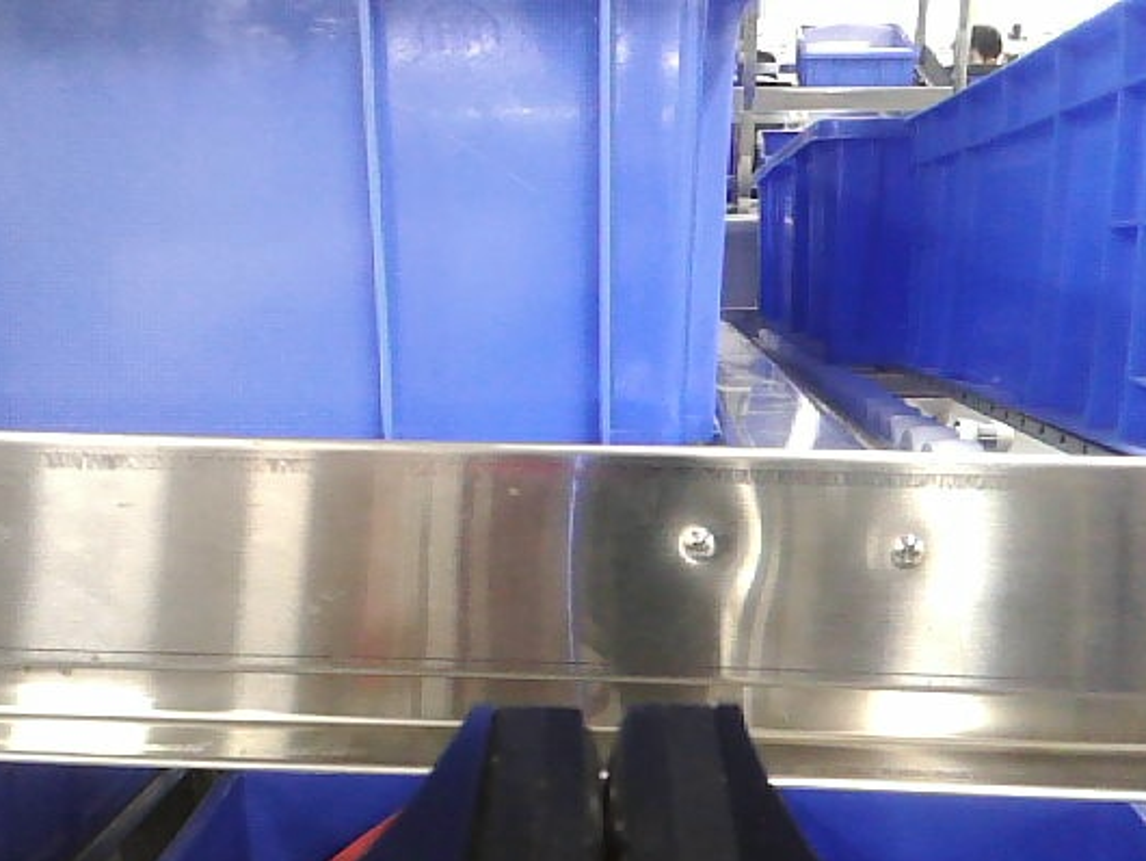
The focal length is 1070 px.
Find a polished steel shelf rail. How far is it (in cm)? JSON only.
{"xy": [1073, 626], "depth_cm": 28.9}
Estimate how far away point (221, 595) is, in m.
0.304
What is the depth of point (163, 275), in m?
0.307
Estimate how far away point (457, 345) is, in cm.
30.7
